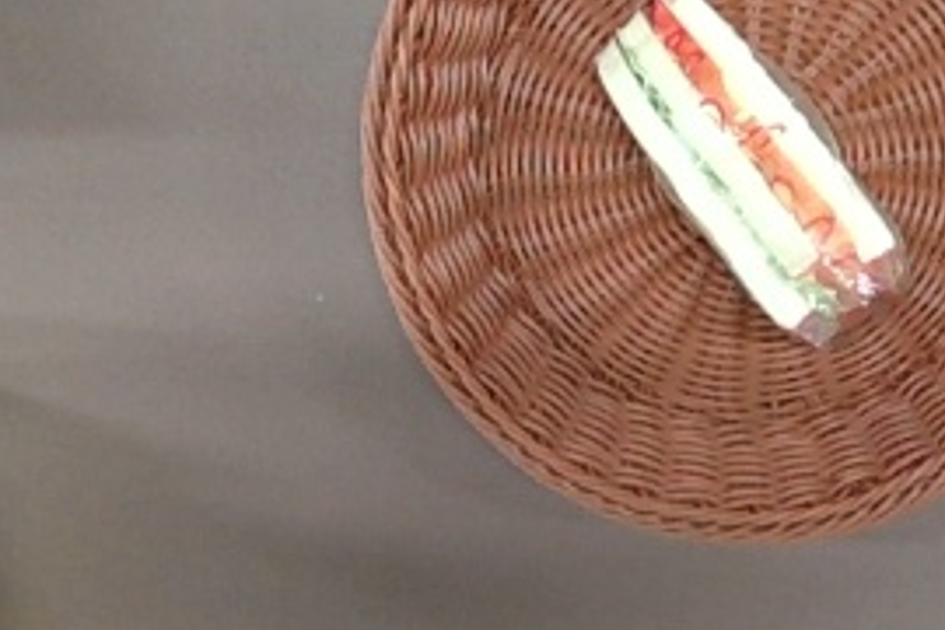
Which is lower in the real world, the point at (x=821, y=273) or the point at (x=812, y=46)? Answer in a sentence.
It's the point at (x=812, y=46).
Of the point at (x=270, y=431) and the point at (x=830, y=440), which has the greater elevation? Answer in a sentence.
The point at (x=830, y=440) is higher.
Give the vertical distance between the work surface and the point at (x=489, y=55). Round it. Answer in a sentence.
It's 2 cm up.
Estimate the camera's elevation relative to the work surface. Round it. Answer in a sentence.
It's 57 cm up.
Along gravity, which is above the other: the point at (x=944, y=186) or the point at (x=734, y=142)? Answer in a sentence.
It's the point at (x=734, y=142).
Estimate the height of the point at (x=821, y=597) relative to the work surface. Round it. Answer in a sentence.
Its height is 0 cm.
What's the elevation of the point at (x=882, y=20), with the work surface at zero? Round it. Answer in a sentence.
Its height is 2 cm.
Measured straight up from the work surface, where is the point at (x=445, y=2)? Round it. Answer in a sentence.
Its height is 5 cm.
